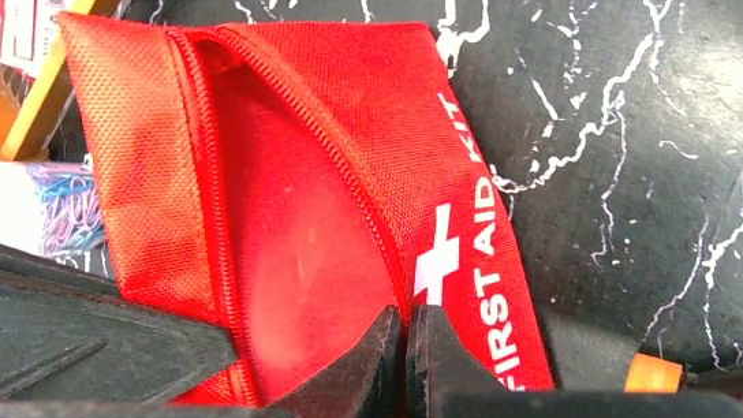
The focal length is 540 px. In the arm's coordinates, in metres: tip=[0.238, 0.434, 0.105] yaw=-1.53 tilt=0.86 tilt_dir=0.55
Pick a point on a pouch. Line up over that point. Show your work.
Pouch: pixel (294, 182)
Spot straight below the gripper: (513, 267)
Gap right in the picture ≈ -0.035 m
Gap up in the picture ≈ 0.035 m
Picture right, in the arm's axes = (cos(yaw), sin(yaw)) = (cos(-1.53), sin(-1.53)) = (0.041, -0.999)
Picture up, in the arm's axes = (-sin(yaw), cos(yaw)) = (0.999, 0.041)
Move = gap right × picture right + gap up × picture up = -0.035 × (0.041, -0.999) + 0.035 × (0.999, 0.041) = (0.034, 0.036) m
New position = tip + move = (0.238, 0.434) + (0.034, 0.036) = (0.272, 0.470) m
Length of the move = √(0.034² + 0.036²) = 0.050 m
Already lined up (within 0.02 m)? 0.050 ≥ 0.02, so no
